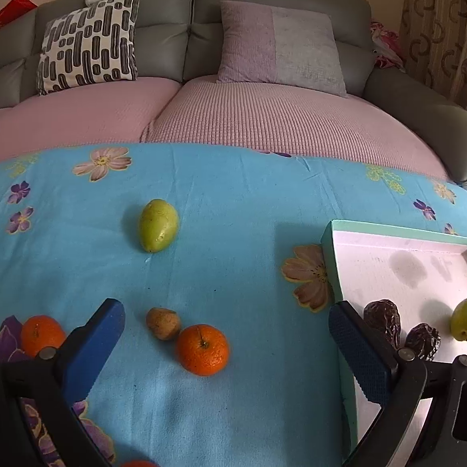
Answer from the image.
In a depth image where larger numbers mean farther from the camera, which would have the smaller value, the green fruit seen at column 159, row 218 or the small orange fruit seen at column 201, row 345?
the small orange fruit
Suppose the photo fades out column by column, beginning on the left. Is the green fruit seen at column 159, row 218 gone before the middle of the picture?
yes
